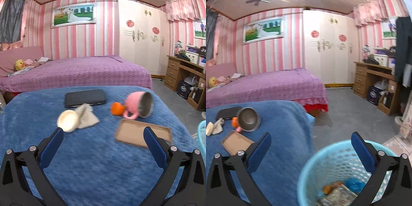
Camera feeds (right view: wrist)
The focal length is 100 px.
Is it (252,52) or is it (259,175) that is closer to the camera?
(259,175)

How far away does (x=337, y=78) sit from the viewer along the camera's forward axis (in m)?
2.52

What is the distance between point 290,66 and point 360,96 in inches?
82.27

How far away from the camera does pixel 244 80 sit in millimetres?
1462

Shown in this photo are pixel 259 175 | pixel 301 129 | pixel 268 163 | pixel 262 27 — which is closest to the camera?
pixel 259 175

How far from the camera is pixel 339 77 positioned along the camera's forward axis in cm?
250.6

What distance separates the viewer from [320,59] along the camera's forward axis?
88.15 inches

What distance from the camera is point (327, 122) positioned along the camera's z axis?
116.4 cm

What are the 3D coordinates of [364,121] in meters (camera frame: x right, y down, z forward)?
(0.730, 0.247, 1.116)

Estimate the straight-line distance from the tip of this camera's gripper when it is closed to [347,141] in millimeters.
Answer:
157

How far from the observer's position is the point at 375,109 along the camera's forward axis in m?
1.38

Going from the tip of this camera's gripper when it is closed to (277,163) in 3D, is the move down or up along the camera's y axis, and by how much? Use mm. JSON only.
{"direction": "down", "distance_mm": 97}

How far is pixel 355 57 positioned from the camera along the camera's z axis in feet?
7.67

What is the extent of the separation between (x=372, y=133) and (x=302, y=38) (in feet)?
9.39

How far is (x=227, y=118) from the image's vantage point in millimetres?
324

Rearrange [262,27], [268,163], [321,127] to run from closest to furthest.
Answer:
[268,163], [321,127], [262,27]

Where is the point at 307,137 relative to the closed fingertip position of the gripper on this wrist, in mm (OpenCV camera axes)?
(-9, 101, 244)

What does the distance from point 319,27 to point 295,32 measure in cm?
82.8

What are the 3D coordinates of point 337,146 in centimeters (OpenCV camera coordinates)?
(7.3, 11.1, 22.5)

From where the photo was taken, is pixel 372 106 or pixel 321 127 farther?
pixel 372 106

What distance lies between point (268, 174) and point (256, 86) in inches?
39.83

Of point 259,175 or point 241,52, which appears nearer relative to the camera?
point 259,175

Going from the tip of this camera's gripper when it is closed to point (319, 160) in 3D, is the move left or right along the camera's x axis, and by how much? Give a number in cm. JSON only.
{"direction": "right", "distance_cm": 2.2}

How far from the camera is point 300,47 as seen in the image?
2574 mm

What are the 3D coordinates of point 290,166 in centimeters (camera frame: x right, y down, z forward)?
(-4.0, 13.9, 18.1)

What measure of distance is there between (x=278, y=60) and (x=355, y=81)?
2.22 metres

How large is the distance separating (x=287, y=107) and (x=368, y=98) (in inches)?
71.19
